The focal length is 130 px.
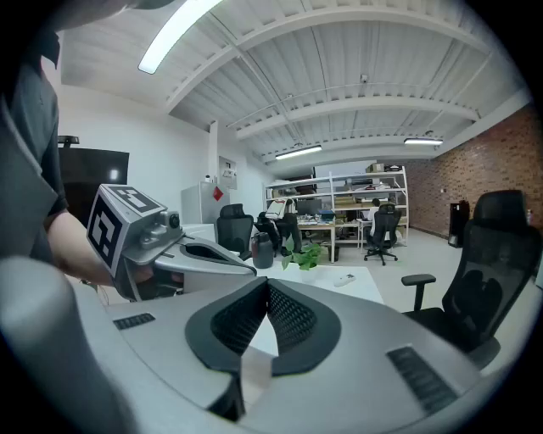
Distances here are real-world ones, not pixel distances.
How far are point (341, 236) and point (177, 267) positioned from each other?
3883mm

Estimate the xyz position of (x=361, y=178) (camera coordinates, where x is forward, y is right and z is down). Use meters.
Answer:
(2.913, 2.509, -0.964)

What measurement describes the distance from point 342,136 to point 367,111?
1051 millimetres

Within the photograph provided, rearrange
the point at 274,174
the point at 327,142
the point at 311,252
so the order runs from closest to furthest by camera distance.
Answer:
the point at 311,252
the point at 327,142
the point at 274,174

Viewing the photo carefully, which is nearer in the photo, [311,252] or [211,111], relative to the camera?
[311,252]

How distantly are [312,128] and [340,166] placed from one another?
2.507m

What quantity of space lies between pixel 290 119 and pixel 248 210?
2.151 meters

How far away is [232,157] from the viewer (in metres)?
2.415

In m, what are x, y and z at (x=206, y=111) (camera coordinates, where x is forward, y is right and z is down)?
(1.754, -1.075, -1.806)

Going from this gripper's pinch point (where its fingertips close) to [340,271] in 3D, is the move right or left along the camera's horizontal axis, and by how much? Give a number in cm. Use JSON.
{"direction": "right", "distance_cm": 41.0}

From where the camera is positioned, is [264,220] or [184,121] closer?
[184,121]

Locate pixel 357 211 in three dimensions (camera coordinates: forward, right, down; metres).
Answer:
(3.085, 2.448, -0.079)

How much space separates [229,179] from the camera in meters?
2.339

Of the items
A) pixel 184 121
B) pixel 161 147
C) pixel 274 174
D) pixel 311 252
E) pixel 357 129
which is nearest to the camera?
pixel 311 252

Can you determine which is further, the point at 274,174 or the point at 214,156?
the point at 274,174

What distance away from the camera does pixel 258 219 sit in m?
2.732

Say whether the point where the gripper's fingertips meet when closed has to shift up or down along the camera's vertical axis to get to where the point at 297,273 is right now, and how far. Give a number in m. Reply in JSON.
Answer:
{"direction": "down", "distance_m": 0.279}

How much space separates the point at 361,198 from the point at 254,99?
10.447 feet

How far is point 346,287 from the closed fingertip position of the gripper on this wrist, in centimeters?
58.3

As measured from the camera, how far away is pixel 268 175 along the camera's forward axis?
422.2 centimetres

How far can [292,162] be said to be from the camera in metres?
3.887

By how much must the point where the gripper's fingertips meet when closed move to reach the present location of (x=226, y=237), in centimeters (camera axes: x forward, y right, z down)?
(140.9, -49.7, 23.4)

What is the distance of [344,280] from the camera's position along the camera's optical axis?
529 millimetres

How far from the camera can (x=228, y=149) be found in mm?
2321

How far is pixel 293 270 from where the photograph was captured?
70.8 centimetres

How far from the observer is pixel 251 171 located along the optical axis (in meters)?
3.345

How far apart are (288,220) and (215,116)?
2.296m
